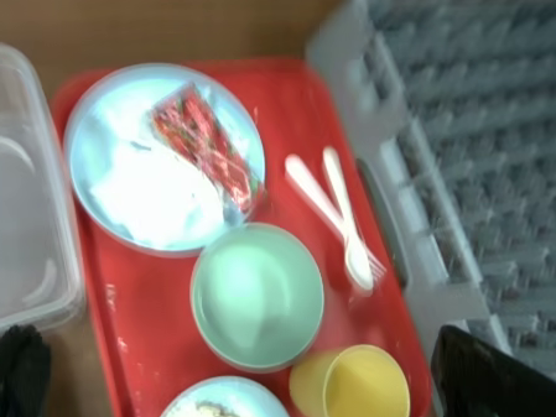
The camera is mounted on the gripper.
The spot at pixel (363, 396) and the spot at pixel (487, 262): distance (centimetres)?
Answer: 23 cm
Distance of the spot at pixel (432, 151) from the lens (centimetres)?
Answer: 46 cm
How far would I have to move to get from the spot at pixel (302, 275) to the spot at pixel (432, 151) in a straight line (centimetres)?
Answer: 21 cm
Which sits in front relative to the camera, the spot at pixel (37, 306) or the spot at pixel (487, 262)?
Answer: The spot at pixel (37, 306)
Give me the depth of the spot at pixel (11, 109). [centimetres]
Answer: 32 cm
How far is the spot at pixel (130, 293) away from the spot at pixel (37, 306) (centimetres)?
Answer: 7 cm
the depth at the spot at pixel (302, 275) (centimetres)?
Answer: 38 cm
